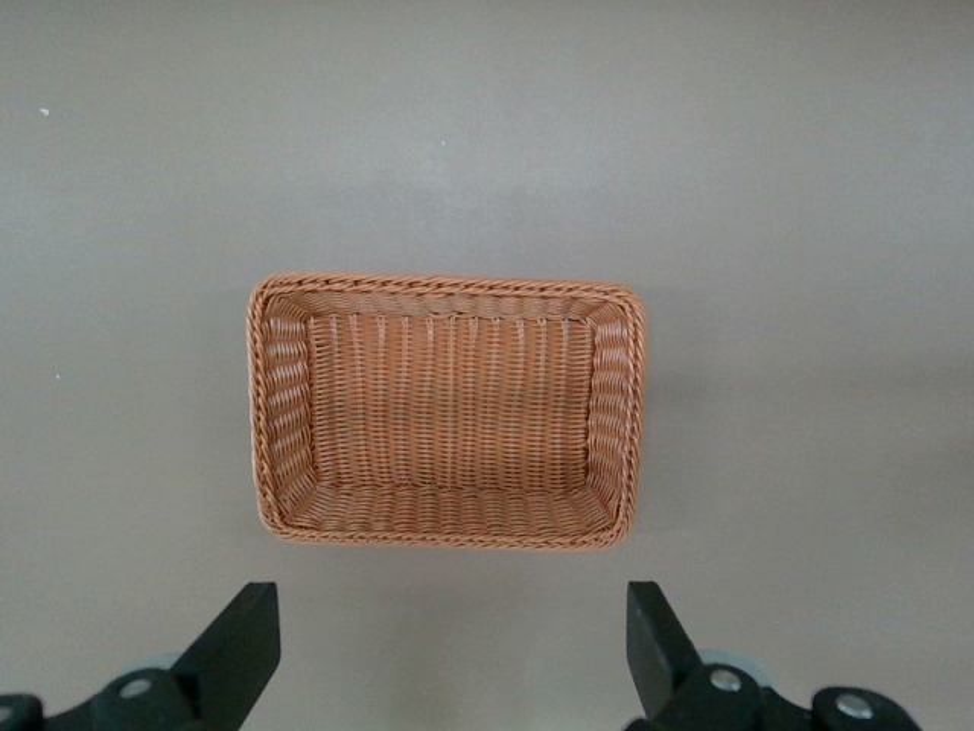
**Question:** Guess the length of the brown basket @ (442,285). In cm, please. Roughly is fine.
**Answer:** I'd guess 34 centimeters.

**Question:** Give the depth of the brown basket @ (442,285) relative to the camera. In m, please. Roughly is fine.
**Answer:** Around 0.50 meters.

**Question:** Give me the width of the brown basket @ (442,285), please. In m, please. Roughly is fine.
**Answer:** Close to 0.24 meters.

